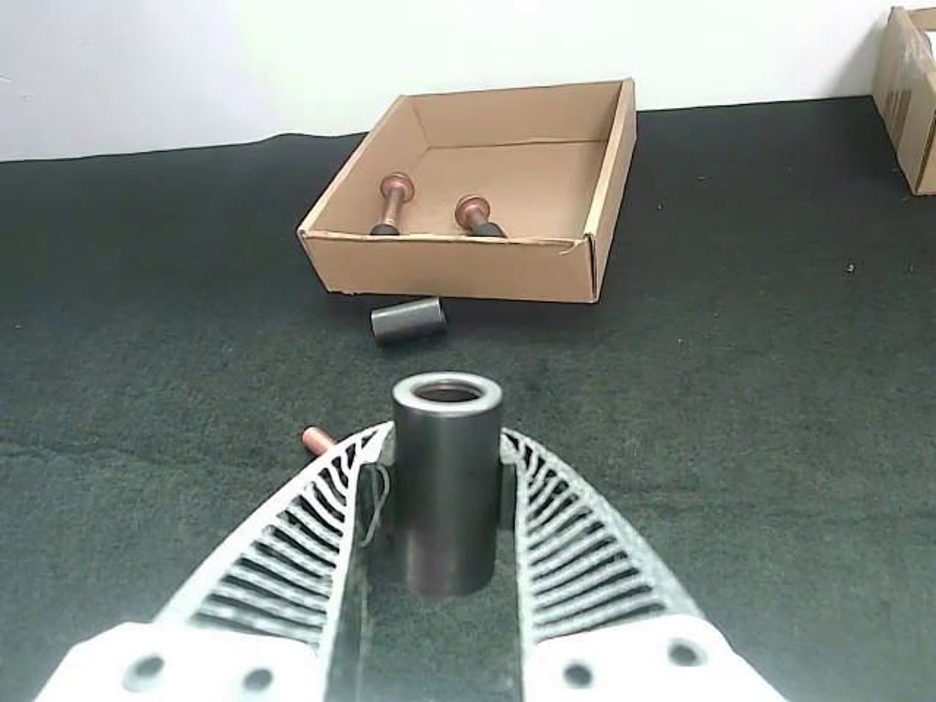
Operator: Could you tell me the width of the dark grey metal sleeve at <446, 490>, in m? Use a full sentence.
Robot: The true width of the dark grey metal sleeve at <446, 490> is 0.019 m.
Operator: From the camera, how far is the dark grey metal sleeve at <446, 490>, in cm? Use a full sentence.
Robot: In camera coordinates, the dark grey metal sleeve at <446, 490> has a depth of 11.5 cm.
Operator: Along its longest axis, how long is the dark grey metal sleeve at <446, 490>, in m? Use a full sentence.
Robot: Tip to tip, the dark grey metal sleeve at <446, 490> measures about 0.040 m.
